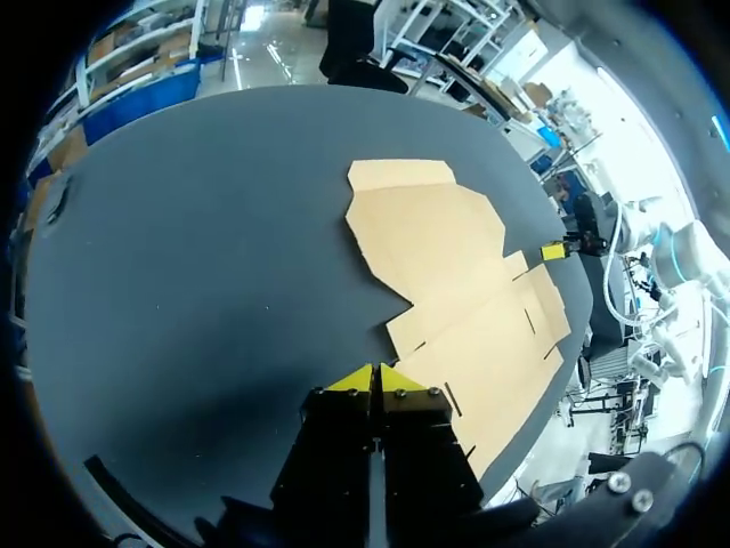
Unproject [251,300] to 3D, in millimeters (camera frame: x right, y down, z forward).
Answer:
(-101, 15, 177)

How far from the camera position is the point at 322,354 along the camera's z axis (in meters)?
0.186

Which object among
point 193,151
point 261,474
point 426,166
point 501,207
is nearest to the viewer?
point 261,474

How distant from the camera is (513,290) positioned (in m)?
0.318

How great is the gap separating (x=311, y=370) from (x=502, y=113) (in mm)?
1472

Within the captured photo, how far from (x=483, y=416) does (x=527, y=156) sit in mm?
3819

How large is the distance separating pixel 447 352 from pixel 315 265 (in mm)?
158

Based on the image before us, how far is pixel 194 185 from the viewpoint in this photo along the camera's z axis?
7.16 inches

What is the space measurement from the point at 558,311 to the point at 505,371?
17.2 centimetres

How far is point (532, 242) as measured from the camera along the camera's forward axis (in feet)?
1.314

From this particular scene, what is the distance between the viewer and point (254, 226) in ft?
0.649

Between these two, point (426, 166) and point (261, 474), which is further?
point (426, 166)

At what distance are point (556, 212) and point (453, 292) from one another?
23.84 inches

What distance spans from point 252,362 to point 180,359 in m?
0.064

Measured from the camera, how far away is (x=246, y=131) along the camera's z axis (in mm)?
228

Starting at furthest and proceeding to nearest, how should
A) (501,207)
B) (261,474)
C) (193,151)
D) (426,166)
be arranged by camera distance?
(501,207)
(426,166)
(193,151)
(261,474)

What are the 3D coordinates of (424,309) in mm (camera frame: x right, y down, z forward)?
(50, 28, 240)

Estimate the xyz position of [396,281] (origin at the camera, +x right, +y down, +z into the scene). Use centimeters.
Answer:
(2.0, -0.1, 23.5)

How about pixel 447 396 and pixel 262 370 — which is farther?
pixel 447 396

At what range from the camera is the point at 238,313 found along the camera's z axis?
0.169 m

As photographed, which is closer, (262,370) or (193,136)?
(262,370)

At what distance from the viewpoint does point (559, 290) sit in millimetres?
399

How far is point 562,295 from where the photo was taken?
0.402 metres
